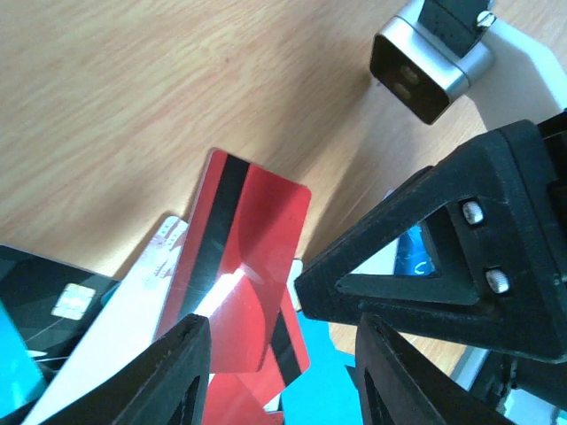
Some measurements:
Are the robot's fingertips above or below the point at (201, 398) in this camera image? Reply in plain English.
The robot's fingertips appear above the point at (201, 398) in the camera image.

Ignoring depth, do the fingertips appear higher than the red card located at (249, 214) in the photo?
No.

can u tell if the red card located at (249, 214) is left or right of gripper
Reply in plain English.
Should be left.

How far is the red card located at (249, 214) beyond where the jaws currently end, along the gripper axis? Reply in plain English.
5.6 cm ahead.

